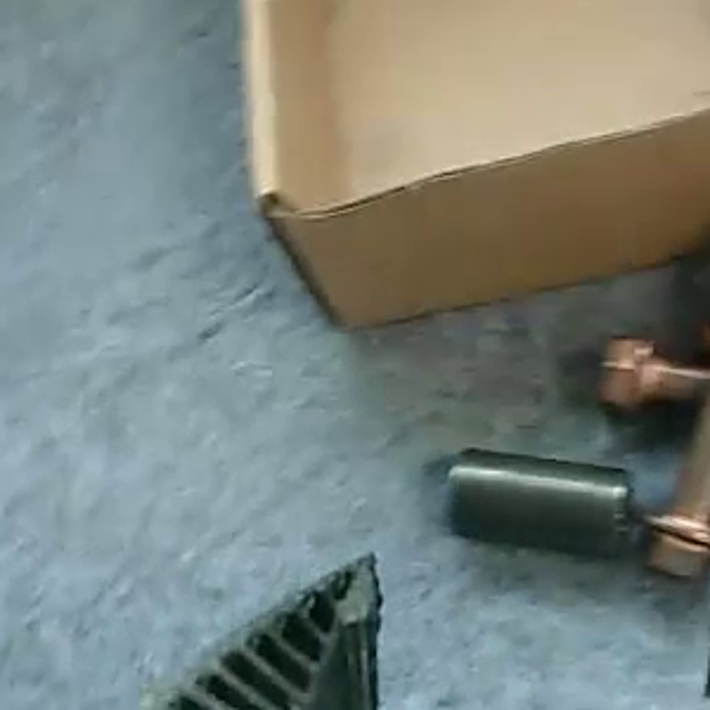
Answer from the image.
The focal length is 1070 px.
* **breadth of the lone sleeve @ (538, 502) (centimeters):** 2
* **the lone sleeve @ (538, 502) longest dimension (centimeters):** 4
